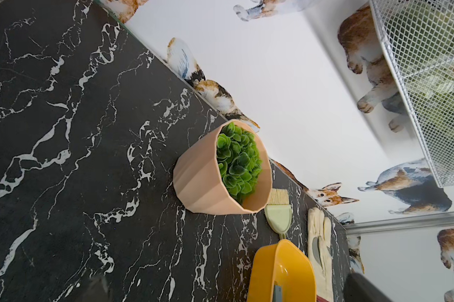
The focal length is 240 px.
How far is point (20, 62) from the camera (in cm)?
29.1
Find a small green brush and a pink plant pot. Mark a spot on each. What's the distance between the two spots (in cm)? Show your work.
Small green brush: pixel (278, 209), depth ≈ 60.9 cm
Pink plant pot: pixel (201, 189), depth ≈ 34.7 cm
Difference across the image ≈ 18.5 cm
Depth difference = 60.9 - 34.7 = 26.2 cm
Distance = sqrt(difference across the image^2 + depth difference^2) = sqrt(18.5^2 + 26.2^2) = 32.1 cm
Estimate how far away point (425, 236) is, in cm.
82.9
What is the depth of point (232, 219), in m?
0.489
